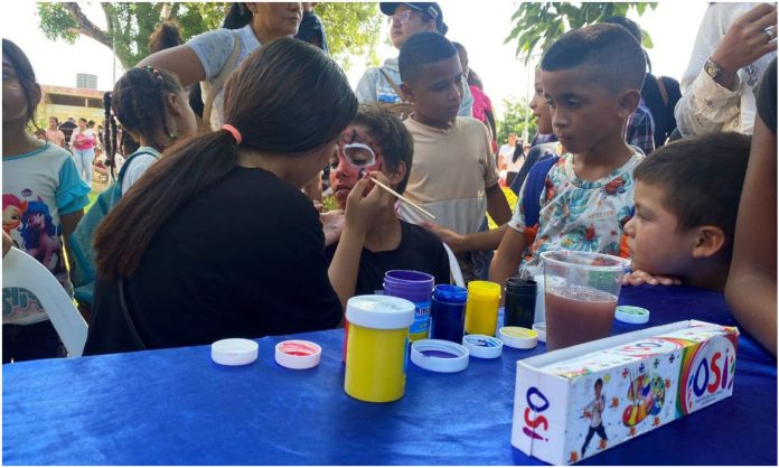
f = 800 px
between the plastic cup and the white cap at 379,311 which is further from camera the plastic cup
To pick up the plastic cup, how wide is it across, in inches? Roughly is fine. about 3 inches
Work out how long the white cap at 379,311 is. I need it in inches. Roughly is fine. about 2 inches
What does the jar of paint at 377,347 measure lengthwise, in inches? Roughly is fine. about 3 inches
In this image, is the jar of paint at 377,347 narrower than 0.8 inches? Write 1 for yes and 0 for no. 0
